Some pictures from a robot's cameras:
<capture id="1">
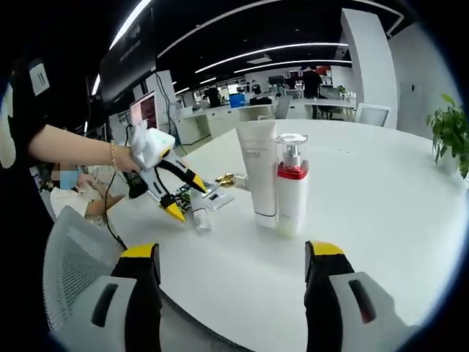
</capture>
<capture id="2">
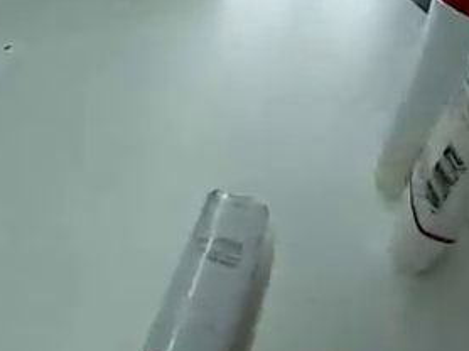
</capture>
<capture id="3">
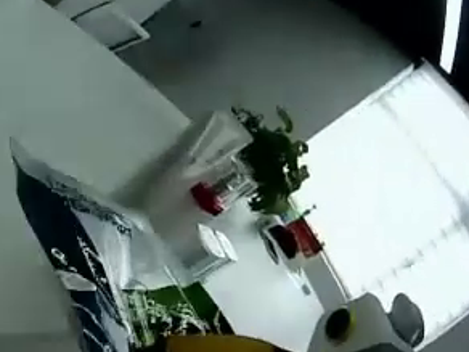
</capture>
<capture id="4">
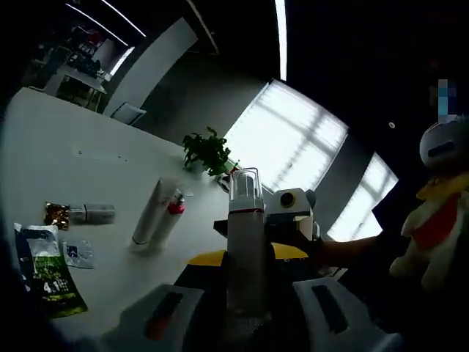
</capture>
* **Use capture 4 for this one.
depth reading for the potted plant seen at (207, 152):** 41.2 inches
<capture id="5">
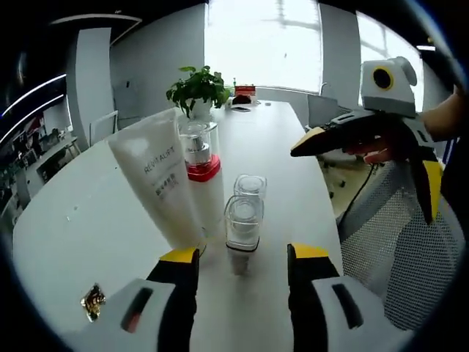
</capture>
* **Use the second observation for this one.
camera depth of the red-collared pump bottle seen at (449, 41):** 5.5 inches
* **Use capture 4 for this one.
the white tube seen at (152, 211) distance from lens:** 9.0 inches
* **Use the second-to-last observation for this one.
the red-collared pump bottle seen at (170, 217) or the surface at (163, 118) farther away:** The surface at (163, 118)
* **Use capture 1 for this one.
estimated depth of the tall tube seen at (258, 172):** 8.9 inches
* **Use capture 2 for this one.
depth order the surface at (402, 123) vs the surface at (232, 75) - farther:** The surface at (232, 75)
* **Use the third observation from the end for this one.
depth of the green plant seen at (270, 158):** 42.3 inches
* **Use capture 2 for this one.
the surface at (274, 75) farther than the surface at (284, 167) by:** 3.3 inches
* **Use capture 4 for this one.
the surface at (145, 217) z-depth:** 9.0 inches
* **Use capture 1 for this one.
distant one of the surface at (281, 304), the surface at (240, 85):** The surface at (240, 85)
